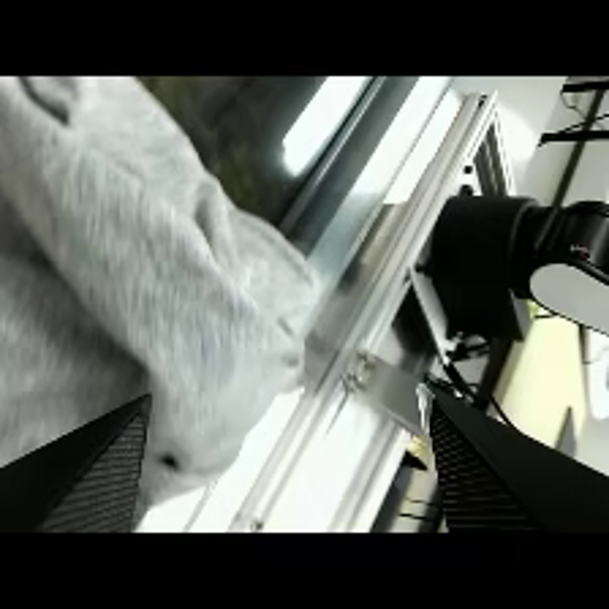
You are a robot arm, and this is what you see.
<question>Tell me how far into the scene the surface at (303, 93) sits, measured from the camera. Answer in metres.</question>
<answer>0.45 m</answer>
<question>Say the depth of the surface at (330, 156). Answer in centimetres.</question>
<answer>49 cm</answer>
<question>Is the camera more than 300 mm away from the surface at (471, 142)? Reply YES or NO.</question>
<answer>YES</answer>
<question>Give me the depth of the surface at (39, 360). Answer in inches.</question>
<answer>12 in</answer>
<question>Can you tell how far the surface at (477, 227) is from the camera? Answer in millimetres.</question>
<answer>561 mm</answer>
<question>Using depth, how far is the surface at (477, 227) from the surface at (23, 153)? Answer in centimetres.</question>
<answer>40 cm</answer>
